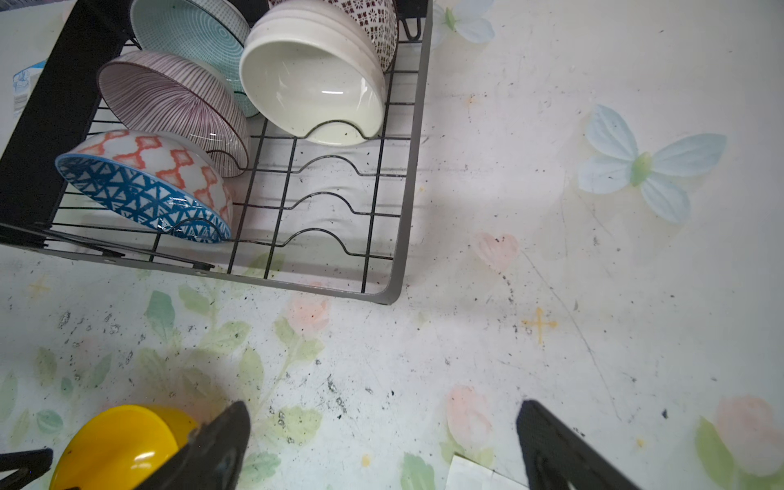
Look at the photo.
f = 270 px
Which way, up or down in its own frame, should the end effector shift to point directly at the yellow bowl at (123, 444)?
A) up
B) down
B
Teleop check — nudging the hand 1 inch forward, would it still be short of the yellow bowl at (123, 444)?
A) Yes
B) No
A
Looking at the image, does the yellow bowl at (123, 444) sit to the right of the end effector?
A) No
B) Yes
A
